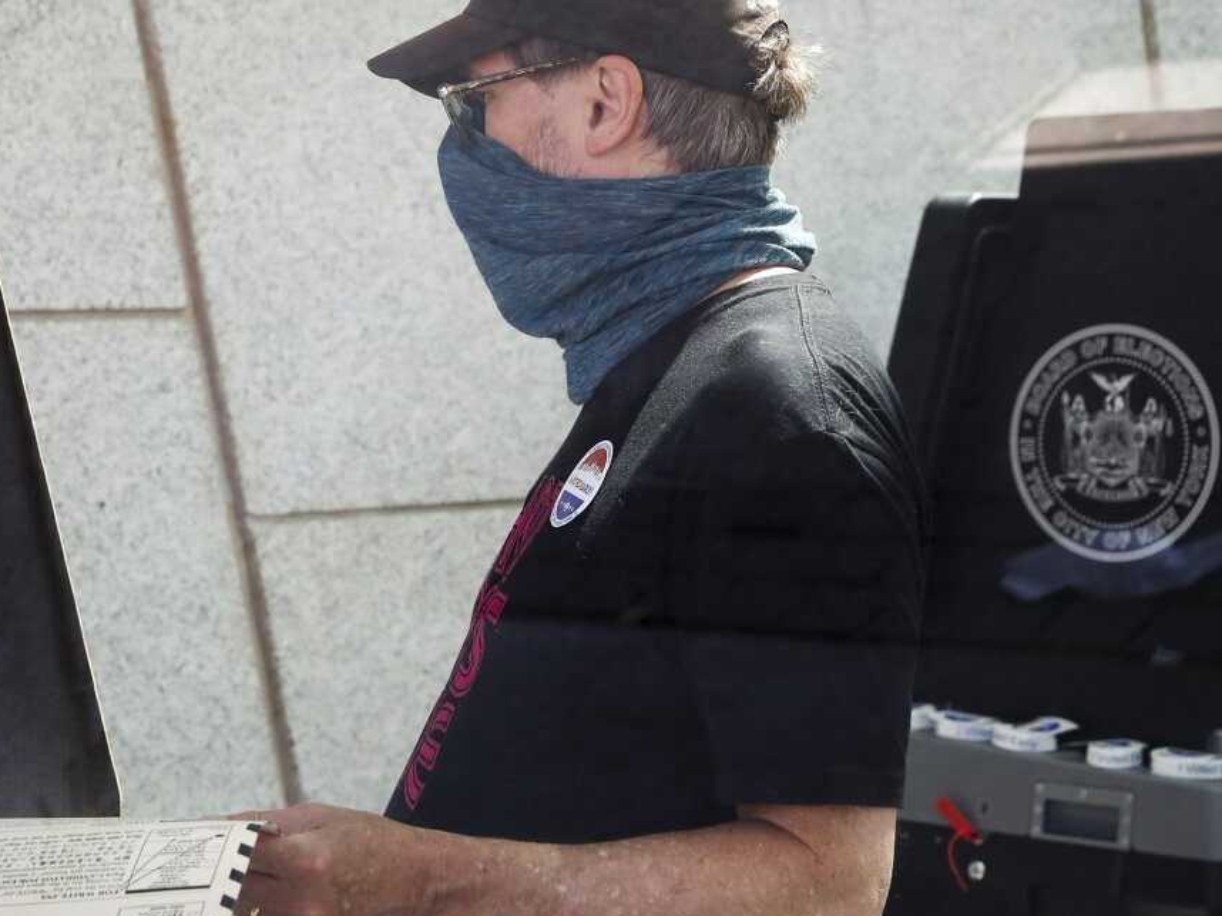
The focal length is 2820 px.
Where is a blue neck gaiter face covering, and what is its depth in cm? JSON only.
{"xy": [611, 245], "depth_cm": 185.5}
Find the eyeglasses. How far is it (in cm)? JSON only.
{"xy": [474, 101], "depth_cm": 195.1}
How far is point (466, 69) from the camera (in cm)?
195.4
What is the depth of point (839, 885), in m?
1.669
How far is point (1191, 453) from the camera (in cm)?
254.9
